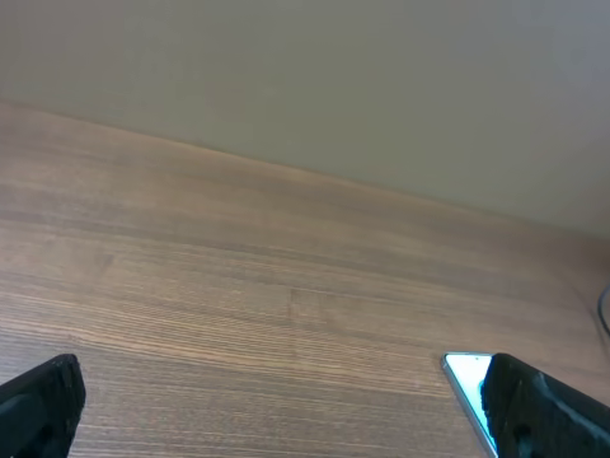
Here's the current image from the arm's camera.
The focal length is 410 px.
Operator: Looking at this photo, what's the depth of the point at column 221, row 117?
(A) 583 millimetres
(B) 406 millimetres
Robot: A
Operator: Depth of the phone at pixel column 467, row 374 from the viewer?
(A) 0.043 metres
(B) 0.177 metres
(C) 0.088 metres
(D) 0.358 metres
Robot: D
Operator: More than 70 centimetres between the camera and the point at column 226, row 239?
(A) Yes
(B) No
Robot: B
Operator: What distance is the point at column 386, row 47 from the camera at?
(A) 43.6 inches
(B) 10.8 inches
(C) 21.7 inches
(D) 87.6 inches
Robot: C
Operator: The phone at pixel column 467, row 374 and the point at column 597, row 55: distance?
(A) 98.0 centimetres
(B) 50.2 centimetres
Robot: B
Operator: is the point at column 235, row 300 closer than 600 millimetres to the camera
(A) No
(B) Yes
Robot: B
